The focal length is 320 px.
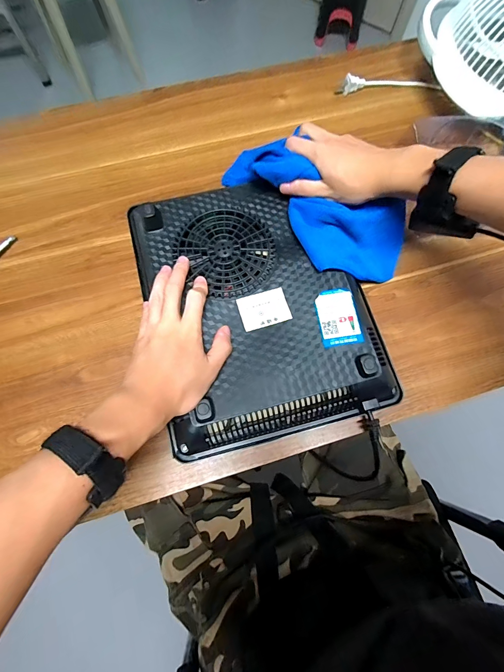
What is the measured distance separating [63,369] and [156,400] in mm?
180

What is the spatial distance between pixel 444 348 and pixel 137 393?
0.374 meters

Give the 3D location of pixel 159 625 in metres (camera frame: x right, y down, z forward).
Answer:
(-0.139, 0.433, 0.479)

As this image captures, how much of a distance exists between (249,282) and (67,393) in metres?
0.256

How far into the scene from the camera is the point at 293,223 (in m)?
0.399

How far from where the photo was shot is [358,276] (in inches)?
15.50

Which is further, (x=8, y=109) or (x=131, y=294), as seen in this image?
(x=8, y=109)

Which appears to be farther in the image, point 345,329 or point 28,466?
point 345,329

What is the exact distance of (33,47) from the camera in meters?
1.384

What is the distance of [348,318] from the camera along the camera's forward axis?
0.362 m

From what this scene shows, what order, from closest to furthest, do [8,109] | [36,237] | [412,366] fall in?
1. [412,366]
2. [36,237]
3. [8,109]

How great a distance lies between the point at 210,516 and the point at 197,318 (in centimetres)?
35.5

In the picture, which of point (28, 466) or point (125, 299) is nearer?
point (28, 466)

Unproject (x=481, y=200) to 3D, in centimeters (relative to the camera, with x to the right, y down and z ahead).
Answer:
(20.6, -12.2, 28.8)

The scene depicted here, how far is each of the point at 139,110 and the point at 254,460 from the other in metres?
0.558

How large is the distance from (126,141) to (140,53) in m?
2.031

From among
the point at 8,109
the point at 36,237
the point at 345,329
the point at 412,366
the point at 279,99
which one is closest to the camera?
the point at 345,329

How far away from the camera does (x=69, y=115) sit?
51.4 cm

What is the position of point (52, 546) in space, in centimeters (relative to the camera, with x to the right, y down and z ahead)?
(-12.6, 13.3, 20.1)

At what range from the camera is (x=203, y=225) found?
1.297 feet

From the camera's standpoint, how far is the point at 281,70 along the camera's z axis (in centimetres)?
54.9

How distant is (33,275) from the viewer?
0.426m

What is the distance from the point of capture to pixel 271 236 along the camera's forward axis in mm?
404
